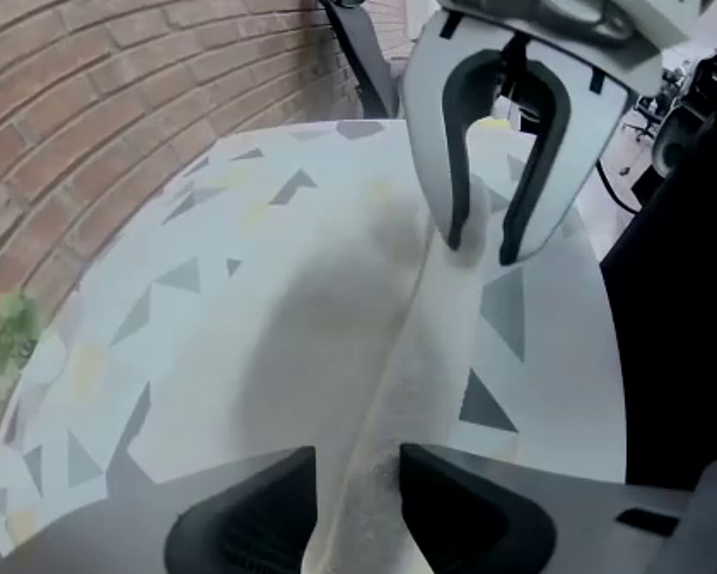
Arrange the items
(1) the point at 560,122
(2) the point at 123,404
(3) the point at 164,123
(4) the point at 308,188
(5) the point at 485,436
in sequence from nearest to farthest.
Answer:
(1) the point at 560,122 < (5) the point at 485,436 < (2) the point at 123,404 < (4) the point at 308,188 < (3) the point at 164,123

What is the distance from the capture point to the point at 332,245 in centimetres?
22.3

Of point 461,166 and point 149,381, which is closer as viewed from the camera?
point 461,166

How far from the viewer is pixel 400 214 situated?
0.238 meters

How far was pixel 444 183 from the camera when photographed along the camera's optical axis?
11.5 centimetres

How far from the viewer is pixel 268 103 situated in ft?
1.952

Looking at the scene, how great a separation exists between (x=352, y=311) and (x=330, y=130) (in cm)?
36.5

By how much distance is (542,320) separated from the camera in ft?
0.501

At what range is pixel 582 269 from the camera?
0.174 meters

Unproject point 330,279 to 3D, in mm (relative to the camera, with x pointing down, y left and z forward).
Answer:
(-6, 22, 198)

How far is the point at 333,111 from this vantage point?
36.04 inches

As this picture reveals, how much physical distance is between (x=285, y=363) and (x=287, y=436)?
0.154 ft

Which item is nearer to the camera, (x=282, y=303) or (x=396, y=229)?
(x=282, y=303)

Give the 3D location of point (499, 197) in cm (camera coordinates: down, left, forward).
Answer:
(-9.4, -14.1, 24.0)

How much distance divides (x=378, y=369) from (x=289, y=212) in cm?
19.3

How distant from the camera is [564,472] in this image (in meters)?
0.096

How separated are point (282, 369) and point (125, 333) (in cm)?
18.1

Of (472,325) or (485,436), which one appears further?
(472,325)

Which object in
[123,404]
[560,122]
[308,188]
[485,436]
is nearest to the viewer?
[560,122]

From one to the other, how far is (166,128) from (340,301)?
0.477 m

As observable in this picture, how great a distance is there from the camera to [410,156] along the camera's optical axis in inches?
12.29

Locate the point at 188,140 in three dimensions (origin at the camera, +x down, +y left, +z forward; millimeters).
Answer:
(-289, 319, 417)

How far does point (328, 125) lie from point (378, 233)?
318 millimetres
